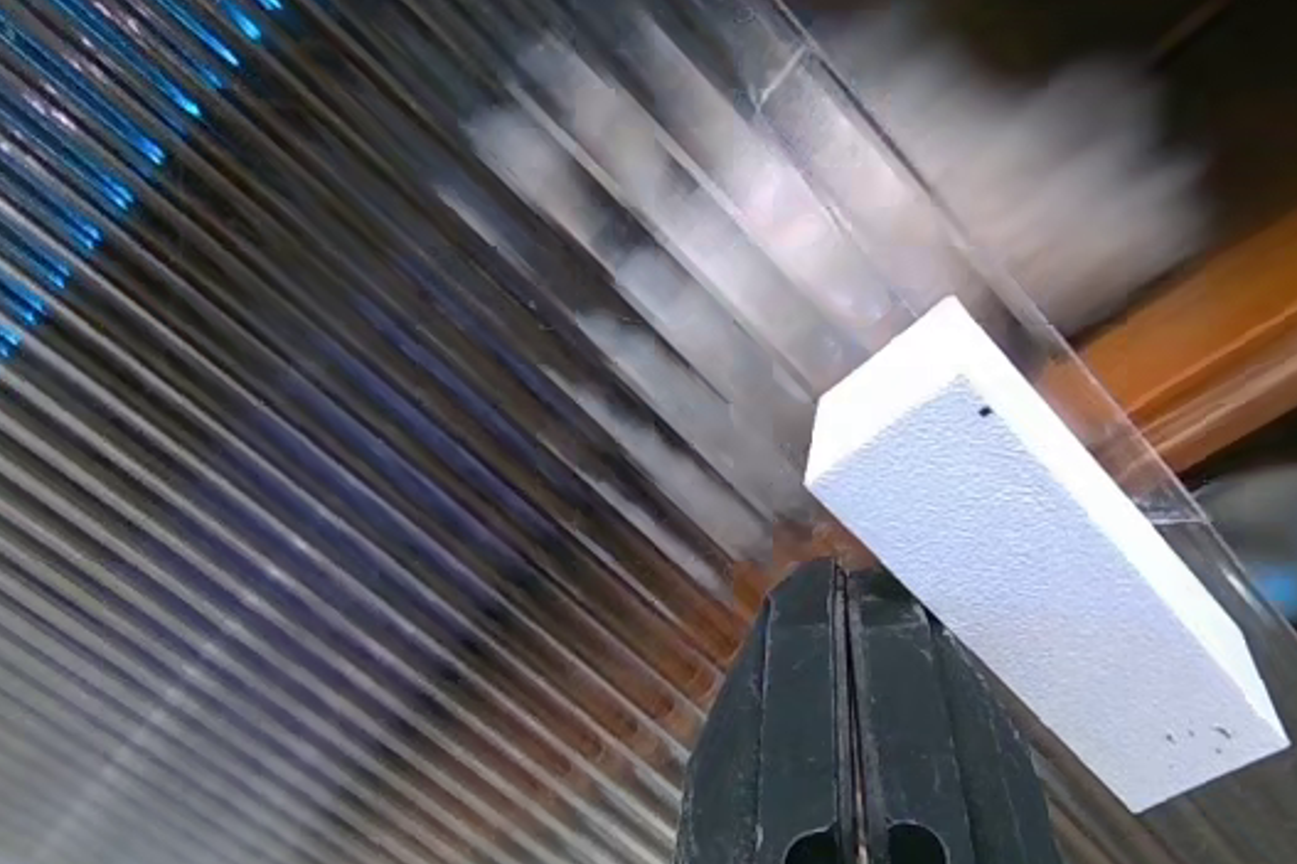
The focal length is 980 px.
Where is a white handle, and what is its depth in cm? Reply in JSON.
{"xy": [1047, 555], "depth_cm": 9.8}
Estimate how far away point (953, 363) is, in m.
0.095
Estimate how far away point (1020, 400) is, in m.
0.100
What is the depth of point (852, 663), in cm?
9.3
